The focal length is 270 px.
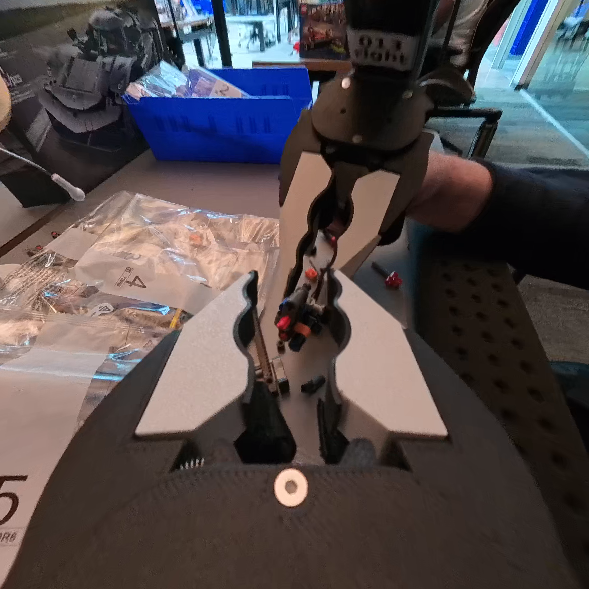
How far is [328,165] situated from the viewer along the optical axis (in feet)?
0.630

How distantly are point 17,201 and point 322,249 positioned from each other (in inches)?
19.38

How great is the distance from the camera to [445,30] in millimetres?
1457

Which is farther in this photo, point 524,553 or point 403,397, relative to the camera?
point 403,397

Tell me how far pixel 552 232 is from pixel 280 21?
608.2 cm

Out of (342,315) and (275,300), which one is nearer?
(342,315)

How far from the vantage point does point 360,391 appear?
71 millimetres

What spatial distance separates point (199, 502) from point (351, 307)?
0.076 m

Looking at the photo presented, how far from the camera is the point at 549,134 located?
236.2 cm

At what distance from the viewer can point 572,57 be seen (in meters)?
3.072

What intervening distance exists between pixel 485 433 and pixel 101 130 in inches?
24.41

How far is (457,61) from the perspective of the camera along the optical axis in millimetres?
1529

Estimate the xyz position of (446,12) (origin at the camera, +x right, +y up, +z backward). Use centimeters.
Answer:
(76.4, 142.3, -139.9)

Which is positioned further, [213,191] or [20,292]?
[213,191]

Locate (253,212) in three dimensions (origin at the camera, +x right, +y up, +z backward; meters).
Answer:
(-0.060, 0.119, -0.394)

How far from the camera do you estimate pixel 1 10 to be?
31.5 cm

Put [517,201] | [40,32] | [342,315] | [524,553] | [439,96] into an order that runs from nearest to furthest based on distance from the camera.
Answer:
1. [524,553]
2. [342,315]
3. [517,201]
4. [40,32]
5. [439,96]

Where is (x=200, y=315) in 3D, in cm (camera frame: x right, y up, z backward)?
(-3.5, -0.8, -9.9)

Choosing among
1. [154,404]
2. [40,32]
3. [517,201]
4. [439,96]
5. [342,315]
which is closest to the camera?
[154,404]

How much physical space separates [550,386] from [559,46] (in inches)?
198.28

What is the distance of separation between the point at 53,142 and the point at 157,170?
5.55 inches

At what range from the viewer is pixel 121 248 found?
28.6 centimetres

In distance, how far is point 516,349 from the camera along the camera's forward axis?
0.711 feet
